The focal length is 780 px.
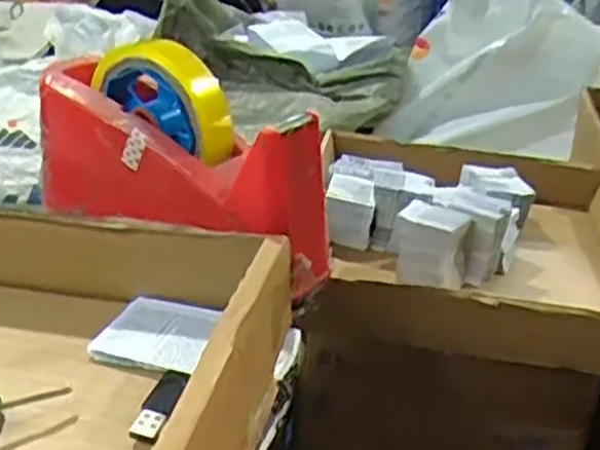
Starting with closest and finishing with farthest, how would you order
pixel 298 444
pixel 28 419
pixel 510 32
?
pixel 28 419, pixel 298 444, pixel 510 32

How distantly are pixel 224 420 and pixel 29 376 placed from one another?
0.127 m

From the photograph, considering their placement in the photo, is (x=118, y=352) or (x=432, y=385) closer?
(x=118, y=352)

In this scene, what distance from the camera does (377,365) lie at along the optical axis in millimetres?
776

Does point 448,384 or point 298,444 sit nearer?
point 448,384

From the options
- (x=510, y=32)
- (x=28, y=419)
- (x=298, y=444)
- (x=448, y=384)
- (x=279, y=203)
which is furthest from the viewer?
(x=510, y=32)

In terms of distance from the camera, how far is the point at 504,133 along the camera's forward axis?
140.5 centimetres

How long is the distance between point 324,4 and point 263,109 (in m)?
1.570

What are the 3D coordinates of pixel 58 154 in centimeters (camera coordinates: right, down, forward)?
(-15.2, -4.4, 49.3)

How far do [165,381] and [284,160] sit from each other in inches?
4.96

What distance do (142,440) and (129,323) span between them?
3.40 inches

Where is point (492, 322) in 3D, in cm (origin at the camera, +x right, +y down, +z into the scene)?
(15.7, 7.9, 63.2)

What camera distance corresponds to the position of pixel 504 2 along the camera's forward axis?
133.1 cm

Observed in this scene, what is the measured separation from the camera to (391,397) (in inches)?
31.39

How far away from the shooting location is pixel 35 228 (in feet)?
1.394

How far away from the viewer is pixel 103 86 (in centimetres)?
47.4

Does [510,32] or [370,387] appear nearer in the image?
[370,387]

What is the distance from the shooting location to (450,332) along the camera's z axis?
0.644 m

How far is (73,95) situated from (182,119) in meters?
0.070

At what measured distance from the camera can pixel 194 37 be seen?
139.4 centimetres

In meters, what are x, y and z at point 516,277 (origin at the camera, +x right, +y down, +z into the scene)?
(0.222, 0.054, 0.793)

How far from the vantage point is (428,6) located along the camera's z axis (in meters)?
2.707

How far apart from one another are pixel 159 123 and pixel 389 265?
1.314 feet
